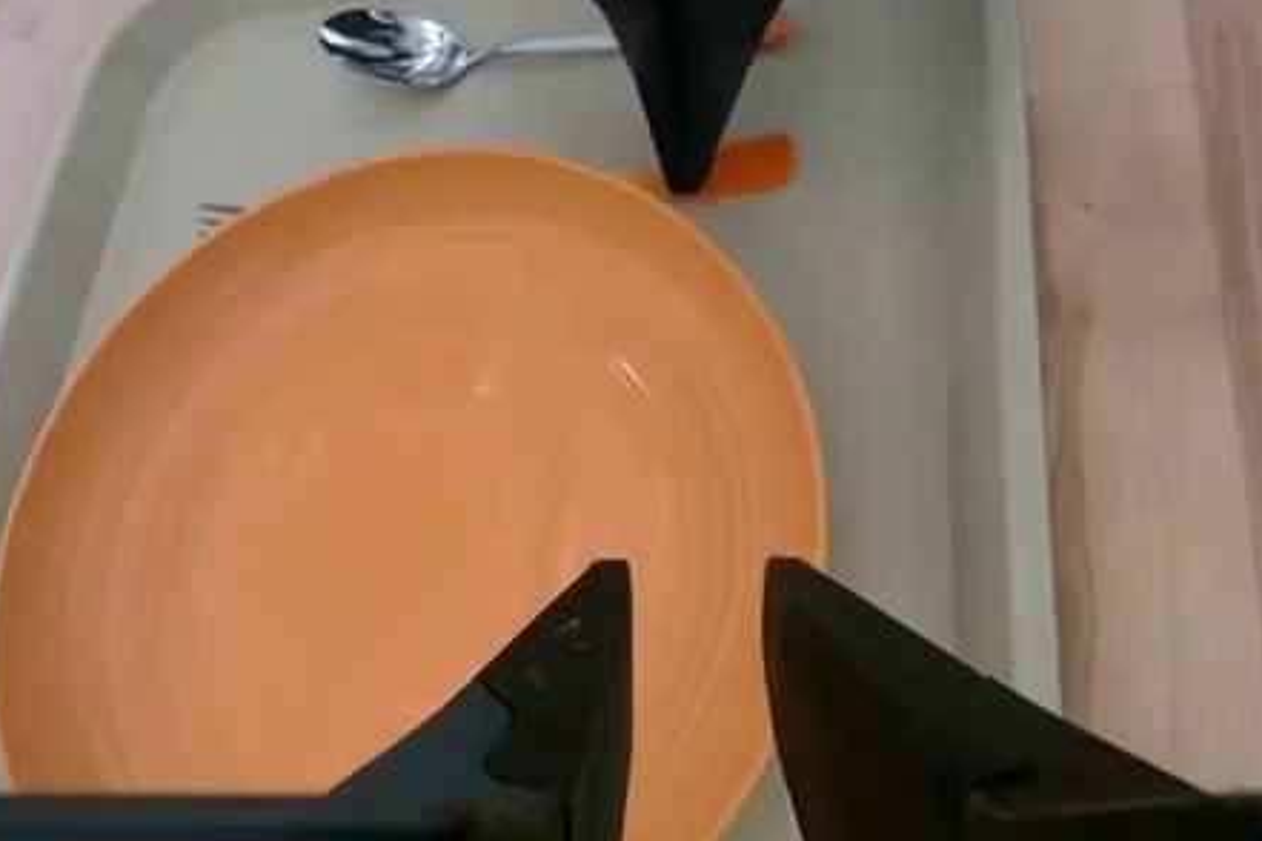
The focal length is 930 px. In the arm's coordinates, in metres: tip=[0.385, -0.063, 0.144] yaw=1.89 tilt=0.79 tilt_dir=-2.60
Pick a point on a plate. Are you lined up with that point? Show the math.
Plate: pixel (442, 390)
Where the gripper would land if lowered vertically: (775, 753)
Gap right in the image ≈ -0.100 m
Gap up in the image ≈ 0.116 m
Image right, in the arm's axes = (cos(yaw), sin(yaw)) = (cos(1.89), sin(1.89)) = (-0.314, 0.949)
Image up, in the arm's axes = (-sin(yaw), cos(yaw)) = (-0.949, -0.314)
Move = gap right × image right + gap up × image up = -0.100 × (-0.314, 0.949) + 0.116 × (-0.949, -0.314) = (-0.079, -0.131) m
Goal = tip + move = (0.385, -0.063) + (-0.079, -0.131) = (0.306, -0.194) m
Length of the move = √((-0.079)² + (-0.131)²) = 0.153 m
Lined up (within 0.02 m)? 0.153 ≥ 0.02, so no
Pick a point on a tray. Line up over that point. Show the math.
Tray: pixel (879, 253)
Where the gripper would land if lowered vertically: (775, 753)
Gap right in the image ≈ 0.043 m
Gap up in the image ≈ 0.147 m
Image right, in the arm's axes = (cos(yaw), sin(yaw)) = (cos(1.89), sin(1.89)) = (-0.314, 0.949)
Image up, in the arm's axes = (-sin(yaw), cos(yaw)) = (-0.949, -0.314)
Move = gap right × image right + gap up × image up = 0.043 × (-0.314, 0.949) + 0.147 × (-0.949, -0.314) = (-0.153, -0.005) m
Goal = tip + move = (0.385, -0.063) + (-0.153, -0.005) = (0.232, -0.068) m
Length of the move = √((-0.153)² + (-0.005)²) = 0.153 m
Lined up before moving (within 0.02 m)? 0.153 ≥ 0.02, so no
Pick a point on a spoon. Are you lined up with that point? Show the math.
Spoon: pixel (396, 47)
Where the gripper would land if lowered vertically: (775, 753)
Gap right in the image ≈ -0.123 m
Gap up in the image ≈ 0.259 m
Image right, in the arm's axes = (cos(yaw), sin(yaw)) = (cos(1.89), sin(1.89)) = (-0.314, 0.949)
Image up, in the arm's axes = (-sin(yaw), cos(yaw)) = (-0.949, -0.314)
Move = gap right × image right + gap up × image up = -0.123 × (-0.314, 0.949) + 0.259 × (-0.949, -0.314) = (-0.207, -0.198) m
Goal = tip + move = (0.385, -0.063) + (-0.207, -0.198) = (0.178, -0.261) m
Length of the move = √((-0.207)² + (-0.198)²) = 0.286 m
Lined up (within 0.02 m)? 0.286 ≥ 0.02, so no
